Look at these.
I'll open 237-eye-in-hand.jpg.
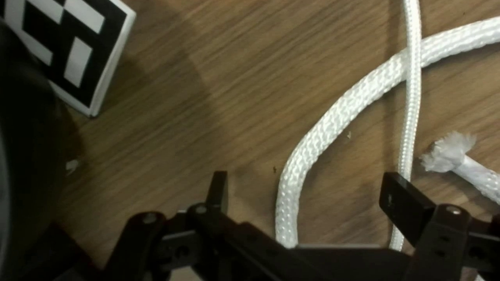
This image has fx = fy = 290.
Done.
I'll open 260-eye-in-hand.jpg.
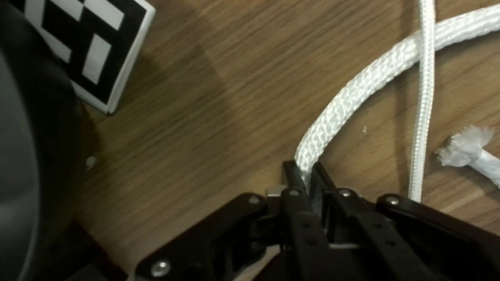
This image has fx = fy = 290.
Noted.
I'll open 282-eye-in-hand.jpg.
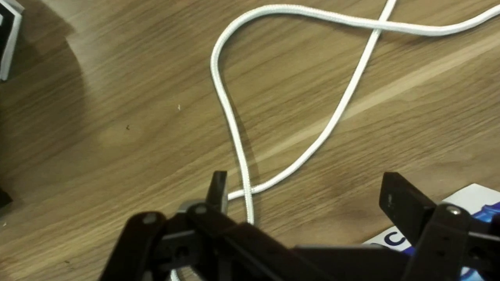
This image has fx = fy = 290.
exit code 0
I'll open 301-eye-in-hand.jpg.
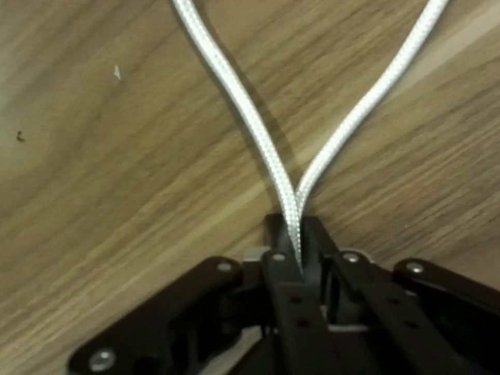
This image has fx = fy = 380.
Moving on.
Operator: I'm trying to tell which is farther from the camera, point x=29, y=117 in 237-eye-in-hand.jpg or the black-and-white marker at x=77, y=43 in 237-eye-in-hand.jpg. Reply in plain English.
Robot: The black-and-white marker at x=77, y=43 in 237-eye-in-hand.jpg is more distant.
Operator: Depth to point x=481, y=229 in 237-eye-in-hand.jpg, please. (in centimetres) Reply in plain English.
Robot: Close to 11.2 centimetres.
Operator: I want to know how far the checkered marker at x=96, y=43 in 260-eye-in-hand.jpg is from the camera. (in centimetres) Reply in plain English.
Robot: It's about 13.8 centimetres away.
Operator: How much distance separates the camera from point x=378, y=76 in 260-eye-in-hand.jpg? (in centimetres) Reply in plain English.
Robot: Around 15.5 centimetres.
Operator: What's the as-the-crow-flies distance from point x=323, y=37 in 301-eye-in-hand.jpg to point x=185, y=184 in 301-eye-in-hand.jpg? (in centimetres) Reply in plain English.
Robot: Around 8.3 centimetres, point to point.
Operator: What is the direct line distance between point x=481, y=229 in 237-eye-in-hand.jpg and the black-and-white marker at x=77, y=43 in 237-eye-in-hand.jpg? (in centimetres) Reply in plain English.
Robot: approx 19.2 centimetres
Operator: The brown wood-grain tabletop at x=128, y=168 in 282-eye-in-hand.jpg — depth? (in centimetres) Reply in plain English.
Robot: About 26.1 centimetres from the camera.
